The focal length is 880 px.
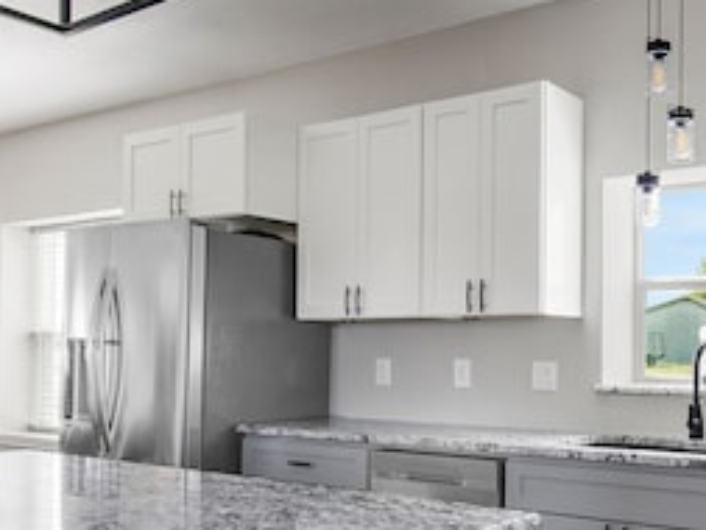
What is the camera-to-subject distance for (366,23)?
163 inches

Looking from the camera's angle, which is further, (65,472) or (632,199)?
(632,199)

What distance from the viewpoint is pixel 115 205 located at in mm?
5846

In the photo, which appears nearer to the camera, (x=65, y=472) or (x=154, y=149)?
(x=65, y=472)

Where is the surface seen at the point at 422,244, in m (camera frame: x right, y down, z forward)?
(0.30, -0.08, 3.65)

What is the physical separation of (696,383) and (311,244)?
6.21 feet

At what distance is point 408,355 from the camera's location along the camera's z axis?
13.3 feet

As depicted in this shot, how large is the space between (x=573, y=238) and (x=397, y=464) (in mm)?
1115

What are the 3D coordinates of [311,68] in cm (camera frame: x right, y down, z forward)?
(-17, -97, 470)

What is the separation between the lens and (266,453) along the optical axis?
379 centimetres

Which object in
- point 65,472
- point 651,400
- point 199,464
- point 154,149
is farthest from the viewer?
point 154,149

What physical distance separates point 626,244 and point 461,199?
0.68 meters

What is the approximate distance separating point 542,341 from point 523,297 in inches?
13.8

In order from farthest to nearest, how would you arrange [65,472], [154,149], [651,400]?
[154,149] > [651,400] > [65,472]

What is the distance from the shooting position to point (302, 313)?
13.6 feet

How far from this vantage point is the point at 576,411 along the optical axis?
338cm

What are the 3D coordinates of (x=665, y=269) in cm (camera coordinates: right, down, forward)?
(124, 1, 334)

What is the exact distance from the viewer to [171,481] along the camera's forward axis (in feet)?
7.32

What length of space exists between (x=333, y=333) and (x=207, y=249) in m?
0.82

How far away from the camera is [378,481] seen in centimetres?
331

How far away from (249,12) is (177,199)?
1.03 meters

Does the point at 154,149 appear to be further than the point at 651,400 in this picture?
Yes

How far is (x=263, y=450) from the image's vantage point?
381 cm
